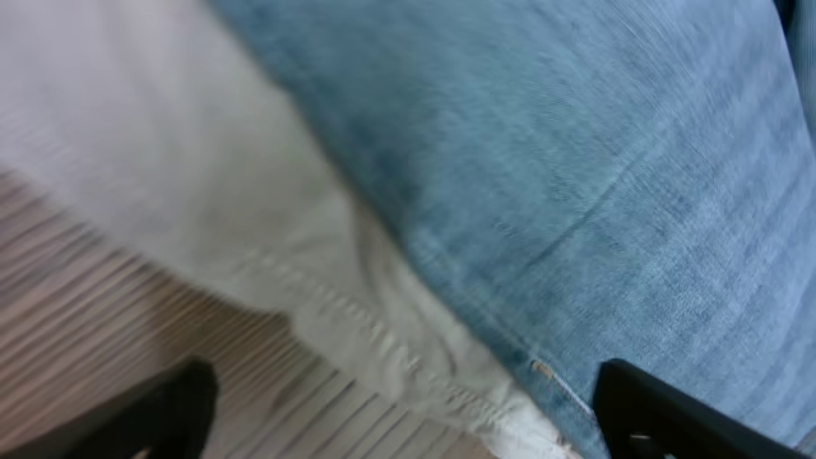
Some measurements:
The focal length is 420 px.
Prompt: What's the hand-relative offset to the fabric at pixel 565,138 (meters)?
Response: 0.059 m right, 0.038 m up and 0.080 m forward

